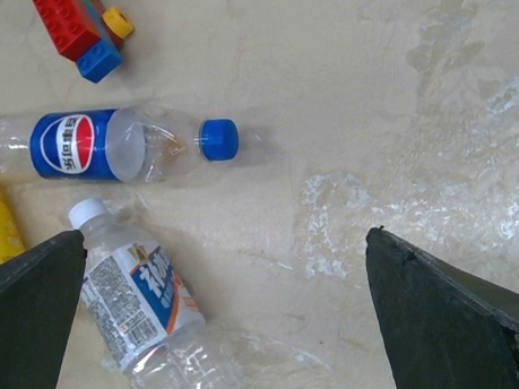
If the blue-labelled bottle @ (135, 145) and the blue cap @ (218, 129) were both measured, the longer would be the blue-labelled bottle.
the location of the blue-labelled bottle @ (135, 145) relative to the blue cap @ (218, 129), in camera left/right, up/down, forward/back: 61 mm left, 10 mm down and 13 mm forward
